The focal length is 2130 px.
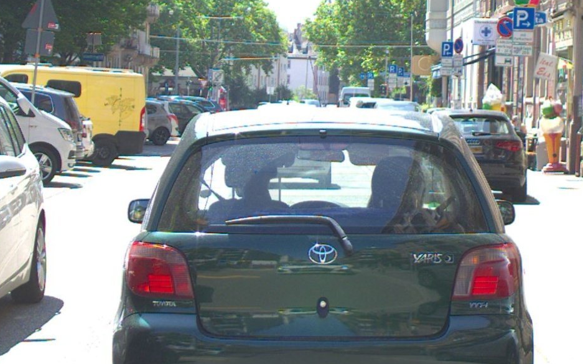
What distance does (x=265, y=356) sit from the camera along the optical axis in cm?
787

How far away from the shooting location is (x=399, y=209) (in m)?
8.77

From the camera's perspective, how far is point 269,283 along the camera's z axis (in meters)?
7.75

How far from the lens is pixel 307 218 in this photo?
9115 mm

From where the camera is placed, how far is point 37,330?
14.1 m

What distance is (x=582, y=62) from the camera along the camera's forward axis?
4650 cm

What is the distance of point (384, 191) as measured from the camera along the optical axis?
27.8 ft
